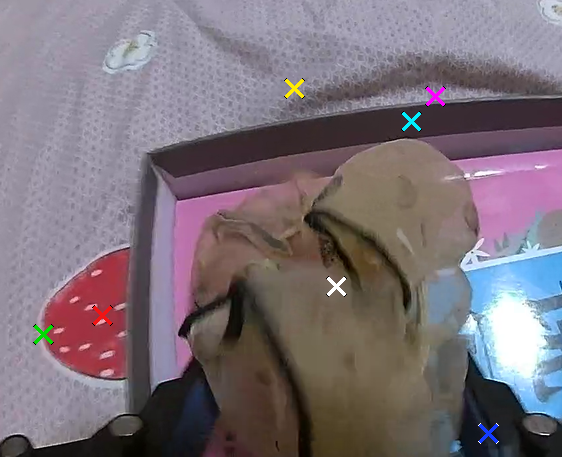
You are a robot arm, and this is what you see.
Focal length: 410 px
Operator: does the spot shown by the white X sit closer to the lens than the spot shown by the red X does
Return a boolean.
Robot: true
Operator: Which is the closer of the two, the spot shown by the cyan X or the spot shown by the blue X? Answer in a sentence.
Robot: Of the spot shown by the cyan X and the spot shown by the blue X, the camera is closer to the spot shown by the blue X.
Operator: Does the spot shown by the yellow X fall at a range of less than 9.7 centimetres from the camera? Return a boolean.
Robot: false
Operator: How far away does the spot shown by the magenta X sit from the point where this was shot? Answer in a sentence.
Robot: The camera is separated from the spot shown by the magenta X by 16.8 centimetres.
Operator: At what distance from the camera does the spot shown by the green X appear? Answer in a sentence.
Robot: Seen from the camera, the spot shown by the green X lies at a depth of 15.4 centimetres.
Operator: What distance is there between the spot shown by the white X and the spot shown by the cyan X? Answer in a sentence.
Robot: The spot shown by the white X and the spot shown by the cyan X are 9.6 centimetres apart.
